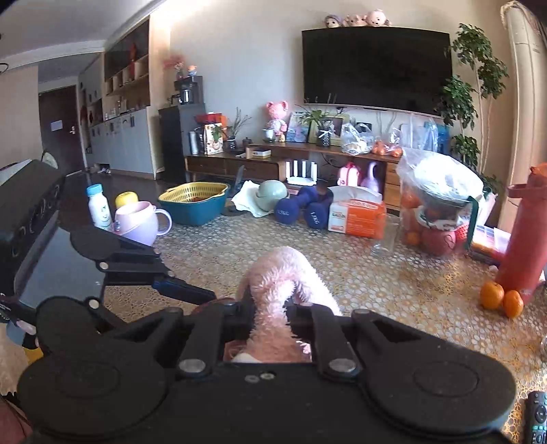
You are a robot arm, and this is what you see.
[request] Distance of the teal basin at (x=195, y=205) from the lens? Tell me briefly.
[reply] Estimated at 58.5cm.
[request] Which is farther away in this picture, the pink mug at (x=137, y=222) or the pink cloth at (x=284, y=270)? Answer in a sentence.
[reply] I think the pink mug.
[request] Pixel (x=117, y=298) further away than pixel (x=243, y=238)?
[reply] nope
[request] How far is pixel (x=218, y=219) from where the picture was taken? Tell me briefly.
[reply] Roughly 67.7cm.
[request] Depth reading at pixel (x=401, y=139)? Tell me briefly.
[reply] Estimated at 153.8cm.
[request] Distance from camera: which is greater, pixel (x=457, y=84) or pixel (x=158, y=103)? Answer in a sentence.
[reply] It's pixel (x=158, y=103).
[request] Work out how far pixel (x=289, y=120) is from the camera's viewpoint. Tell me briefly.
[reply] Somewhere near 211.0cm.
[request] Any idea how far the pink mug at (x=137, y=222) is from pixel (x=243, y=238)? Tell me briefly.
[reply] roughly 24.1cm
